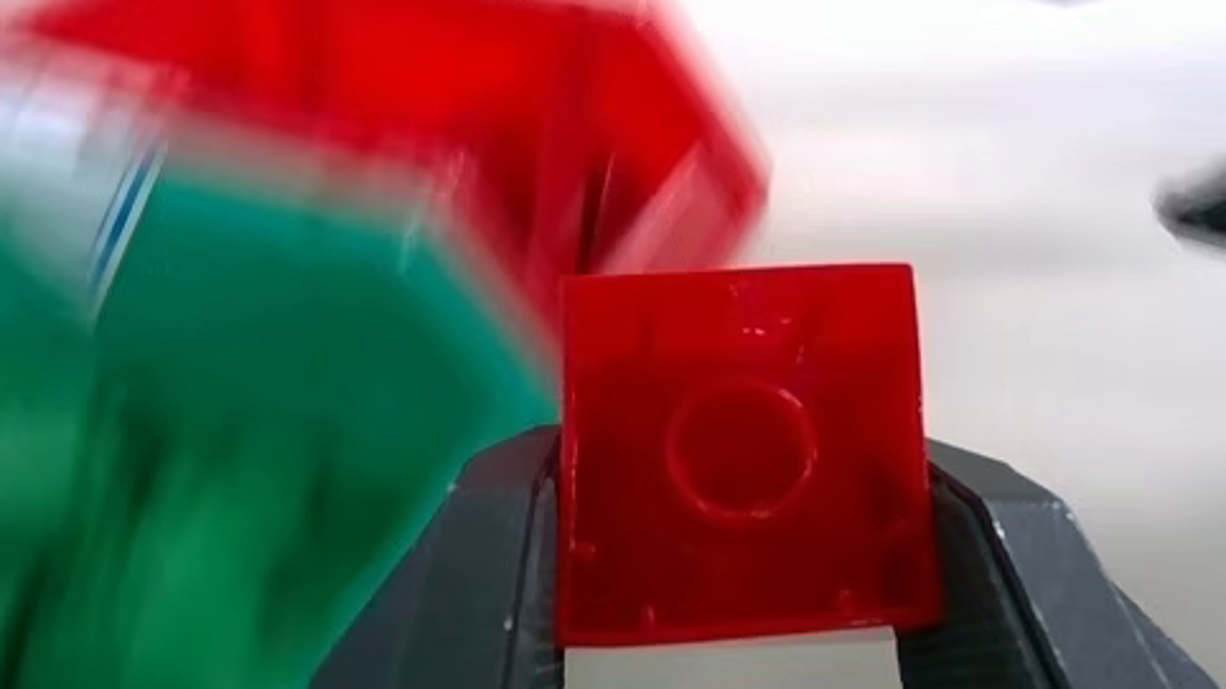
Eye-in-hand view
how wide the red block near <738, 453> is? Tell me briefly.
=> Something like 3.3 cm.
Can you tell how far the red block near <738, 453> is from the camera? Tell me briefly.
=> 9.3 cm from the camera.
